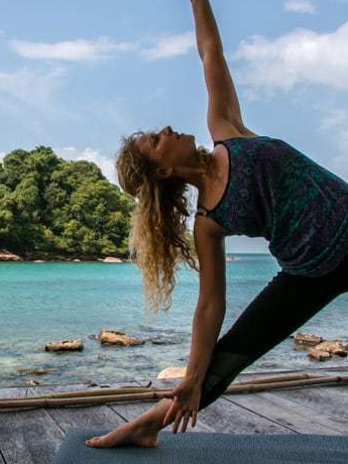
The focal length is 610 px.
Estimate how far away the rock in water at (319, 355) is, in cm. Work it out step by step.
Endpoints: (307, 352), (330, 358)
True span ≈ 37.9 cm
Span in the image = √((330 - 307)² + (358 - 352)²) = 24 px
Distance from the camera = focal length · true span / span in the image = 610 · 37.9 / 24 = 963.3 cm
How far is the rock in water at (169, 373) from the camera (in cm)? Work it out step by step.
Endpoints: (157, 373), (185, 372)
True span ≈ 26.3 cm
Span in the image = √((185 - 157)² + (373 - 372)²) = 28 px
Distance from the camera = focal length · true span / span in the image = 610 · 26.3 / 28 = 573.0 cm
